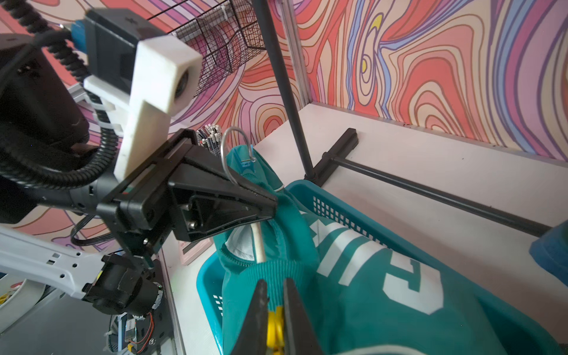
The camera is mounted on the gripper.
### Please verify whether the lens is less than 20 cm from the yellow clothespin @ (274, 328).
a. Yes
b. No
a

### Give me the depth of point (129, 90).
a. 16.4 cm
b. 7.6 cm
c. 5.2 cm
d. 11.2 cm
d

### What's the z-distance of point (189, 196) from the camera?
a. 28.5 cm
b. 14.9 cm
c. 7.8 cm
b

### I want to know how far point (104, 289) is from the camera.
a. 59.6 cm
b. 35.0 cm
b

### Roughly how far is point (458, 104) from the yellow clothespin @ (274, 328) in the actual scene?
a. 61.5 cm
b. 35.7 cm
a

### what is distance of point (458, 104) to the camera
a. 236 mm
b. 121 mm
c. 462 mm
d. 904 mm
c

